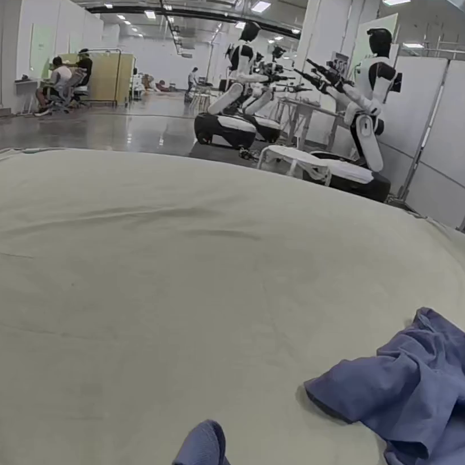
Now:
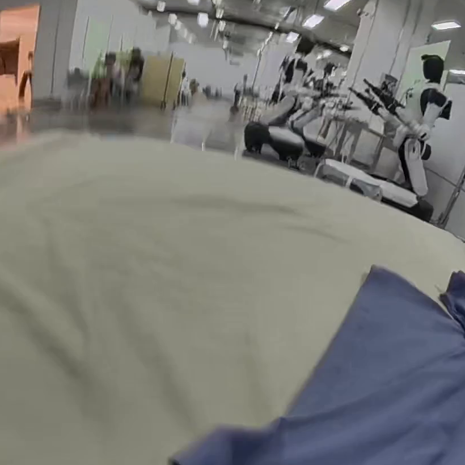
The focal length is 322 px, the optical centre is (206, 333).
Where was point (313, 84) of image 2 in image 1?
[261, 69]
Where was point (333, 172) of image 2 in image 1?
[278, 157]
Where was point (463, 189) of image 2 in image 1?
[421, 161]
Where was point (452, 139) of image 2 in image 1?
[406, 112]
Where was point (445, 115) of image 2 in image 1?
[396, 88]
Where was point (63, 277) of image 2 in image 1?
out of view
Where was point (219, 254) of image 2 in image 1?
[104, 281]
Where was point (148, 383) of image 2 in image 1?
[0, 448]
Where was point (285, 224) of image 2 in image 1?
[195, 229]
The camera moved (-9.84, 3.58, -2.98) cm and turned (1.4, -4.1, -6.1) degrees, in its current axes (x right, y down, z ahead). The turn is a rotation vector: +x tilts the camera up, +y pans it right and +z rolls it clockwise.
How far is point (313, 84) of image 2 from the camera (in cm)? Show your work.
Same point in image 1: (261, 69)
Lens distortion: too large to triangulate
Estimated depth ≈ 289.2 cm
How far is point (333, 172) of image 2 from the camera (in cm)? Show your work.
Same point in image 1: (278, 157)
Lens distortion: too large to triangulate
Estimated depth ≈ 137.7 cm
